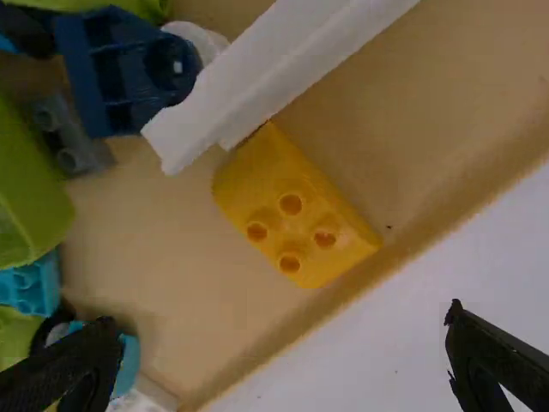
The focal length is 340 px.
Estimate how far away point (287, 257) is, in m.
0.122
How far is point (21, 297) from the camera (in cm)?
15.3
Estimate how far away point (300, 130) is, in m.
0.121
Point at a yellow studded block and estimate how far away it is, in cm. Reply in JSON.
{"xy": [275, 196], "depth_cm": 11.3}
